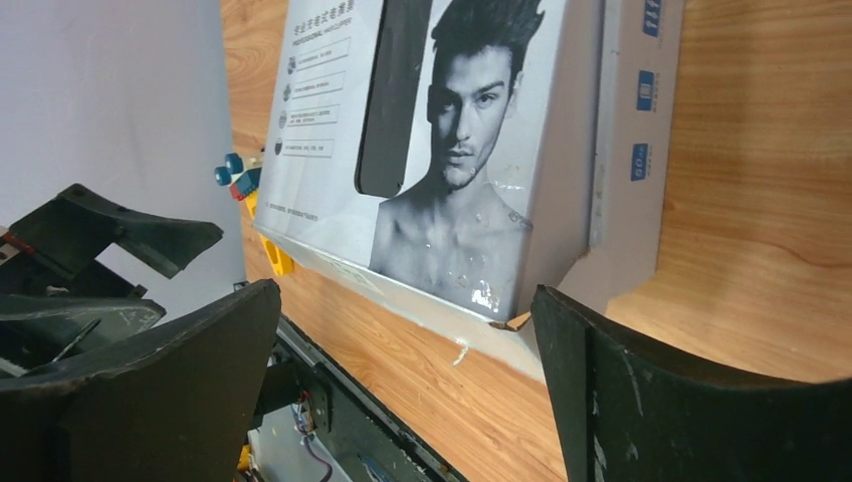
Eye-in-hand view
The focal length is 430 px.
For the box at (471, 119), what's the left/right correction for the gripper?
26 mm right
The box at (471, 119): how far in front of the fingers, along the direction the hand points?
66 mm
